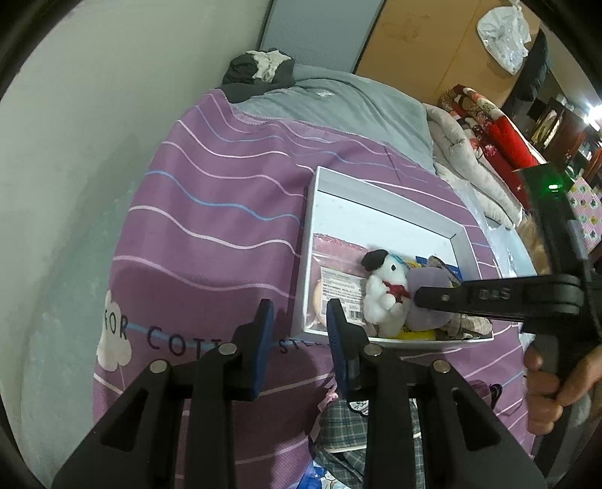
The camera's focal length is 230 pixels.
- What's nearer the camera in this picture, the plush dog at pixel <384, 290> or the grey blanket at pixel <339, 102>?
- the plush dog
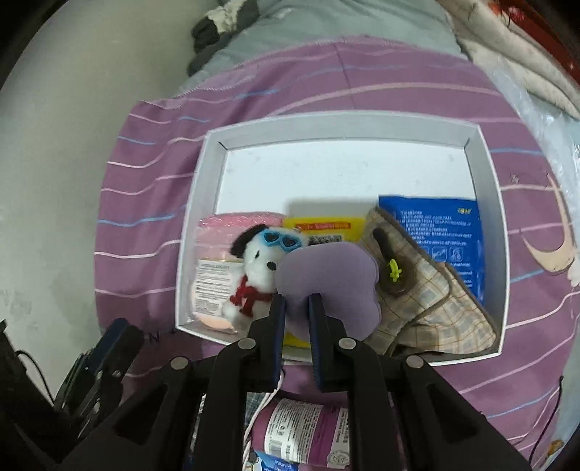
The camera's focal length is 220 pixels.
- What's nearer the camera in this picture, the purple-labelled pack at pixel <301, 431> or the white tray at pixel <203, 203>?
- the purple-labelled pack
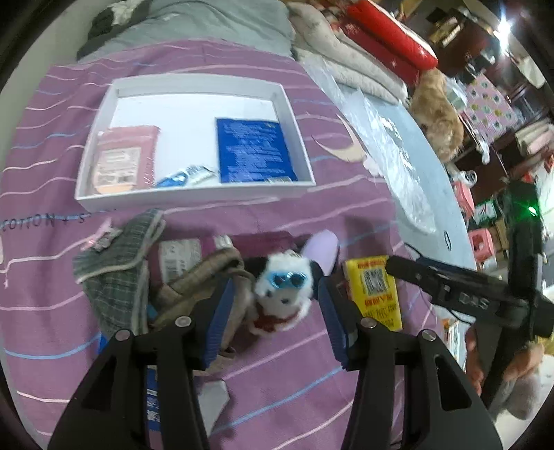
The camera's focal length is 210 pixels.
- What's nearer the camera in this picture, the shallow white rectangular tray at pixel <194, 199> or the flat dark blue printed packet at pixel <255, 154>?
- the shallow white rectangular tray
